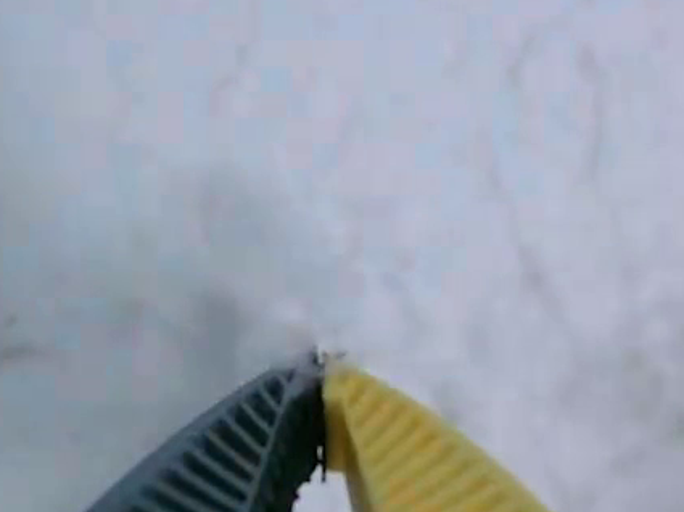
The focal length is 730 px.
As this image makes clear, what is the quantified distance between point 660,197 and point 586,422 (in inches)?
1.93

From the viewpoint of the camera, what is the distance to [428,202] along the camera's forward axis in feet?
0.493

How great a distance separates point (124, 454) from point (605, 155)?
0.385 ft

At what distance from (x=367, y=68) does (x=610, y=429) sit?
0.295ft

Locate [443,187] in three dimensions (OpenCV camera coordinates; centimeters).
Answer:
(2.1, -1.4, 15.0)

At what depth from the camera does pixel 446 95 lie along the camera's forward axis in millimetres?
150

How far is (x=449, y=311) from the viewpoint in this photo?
0.150 meters

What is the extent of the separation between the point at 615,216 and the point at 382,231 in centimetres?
4.8

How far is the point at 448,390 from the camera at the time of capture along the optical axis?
0.150 meters

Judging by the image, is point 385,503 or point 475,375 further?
point 475,375

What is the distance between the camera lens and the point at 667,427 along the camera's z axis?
148 millimetres

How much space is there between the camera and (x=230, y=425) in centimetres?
10.8

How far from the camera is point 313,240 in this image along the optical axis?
15.1 cm

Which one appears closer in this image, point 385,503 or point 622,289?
point 385,503

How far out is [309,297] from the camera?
0.495ft

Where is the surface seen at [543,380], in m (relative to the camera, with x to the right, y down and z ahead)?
(0.041, 0.026, 0.149)

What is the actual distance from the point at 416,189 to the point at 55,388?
3.35 inches

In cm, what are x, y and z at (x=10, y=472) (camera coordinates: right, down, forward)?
(-6.8, 4.5, 15.3)

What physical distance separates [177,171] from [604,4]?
95 mm

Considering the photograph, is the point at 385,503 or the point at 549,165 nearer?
the point at 385,503

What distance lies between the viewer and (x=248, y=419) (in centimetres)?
11.1
